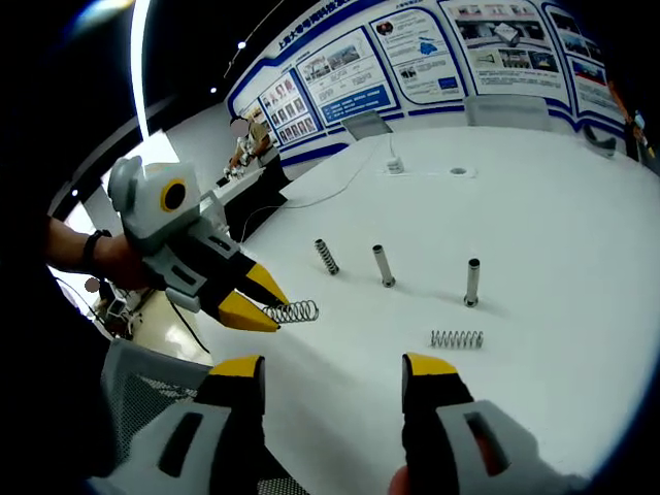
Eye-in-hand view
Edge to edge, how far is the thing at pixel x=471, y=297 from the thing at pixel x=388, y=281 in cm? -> 9.1 cm
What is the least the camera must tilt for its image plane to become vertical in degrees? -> 32°
